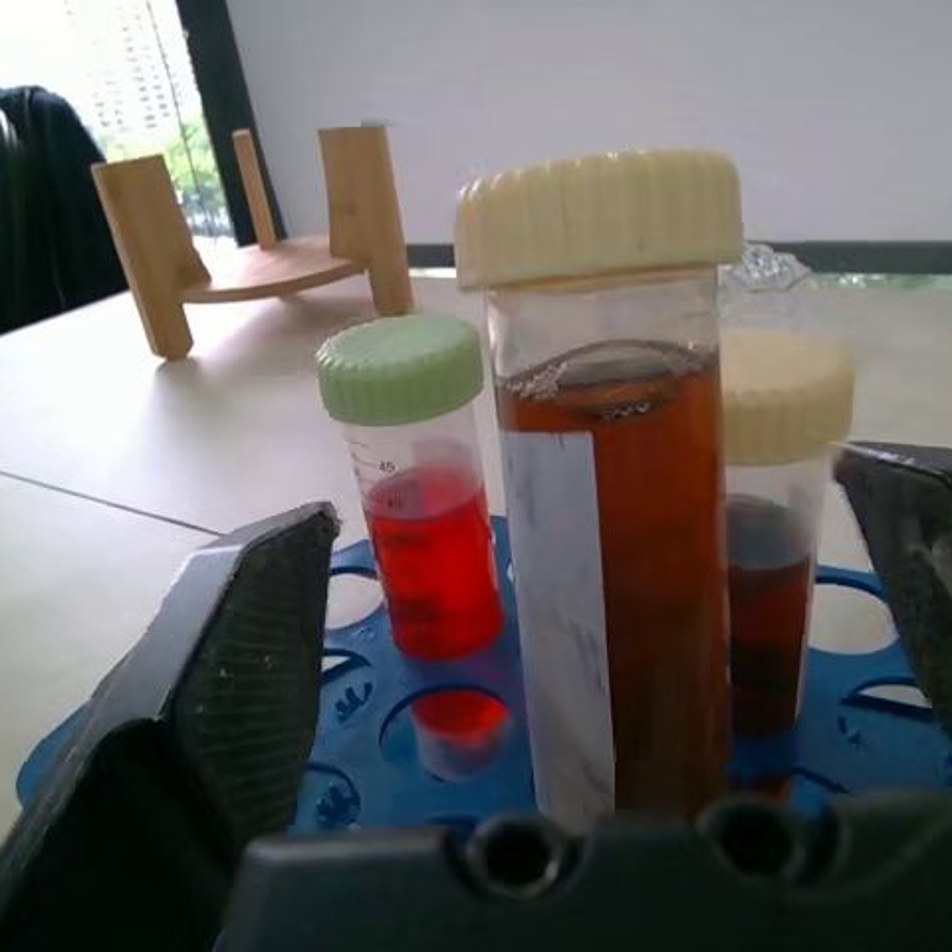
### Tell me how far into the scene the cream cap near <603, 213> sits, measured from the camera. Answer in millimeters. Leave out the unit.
83

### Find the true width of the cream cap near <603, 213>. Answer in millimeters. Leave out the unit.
12

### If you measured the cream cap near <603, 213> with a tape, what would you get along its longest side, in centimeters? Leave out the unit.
3.2

